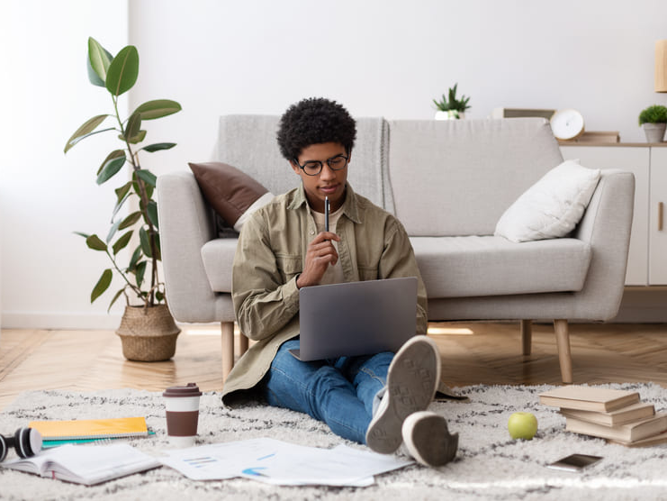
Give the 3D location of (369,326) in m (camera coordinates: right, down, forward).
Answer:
(0.09, 0.19, 1.89)

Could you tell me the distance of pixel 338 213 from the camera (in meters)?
2.16

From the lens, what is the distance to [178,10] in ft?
12.9

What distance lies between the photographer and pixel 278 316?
1992mm

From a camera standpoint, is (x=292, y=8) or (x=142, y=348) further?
(x=292, y=8)

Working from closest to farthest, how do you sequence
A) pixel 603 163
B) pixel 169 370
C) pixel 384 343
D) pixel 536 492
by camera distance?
1. pixel 536 492
2. pixel 384 343
3. pixel 169 370
4. pixel 603 163

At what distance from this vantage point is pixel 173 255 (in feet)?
8.16

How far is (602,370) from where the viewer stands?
2.83 metres

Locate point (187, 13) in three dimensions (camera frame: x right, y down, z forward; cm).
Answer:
(-76, -123, 392)

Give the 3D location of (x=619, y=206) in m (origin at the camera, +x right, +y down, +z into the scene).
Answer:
(0.96, -0.15, 2.54)

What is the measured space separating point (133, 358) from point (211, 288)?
0.75 m

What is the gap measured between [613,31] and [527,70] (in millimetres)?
512

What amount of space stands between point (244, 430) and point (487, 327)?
2.31m

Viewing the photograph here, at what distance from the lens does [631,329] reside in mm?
3932

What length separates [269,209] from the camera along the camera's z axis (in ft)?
7.10

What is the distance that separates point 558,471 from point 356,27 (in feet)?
9.64

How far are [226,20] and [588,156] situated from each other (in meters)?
1.97

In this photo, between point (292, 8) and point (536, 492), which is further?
point (292, 8)

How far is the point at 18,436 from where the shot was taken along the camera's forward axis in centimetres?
159

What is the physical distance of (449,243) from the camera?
8.84ft

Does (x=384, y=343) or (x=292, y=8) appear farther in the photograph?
(x=292, y=8)

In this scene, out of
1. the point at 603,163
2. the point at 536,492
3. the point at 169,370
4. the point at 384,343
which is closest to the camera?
the point at 536,492

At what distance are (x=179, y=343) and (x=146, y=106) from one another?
1.11 metres
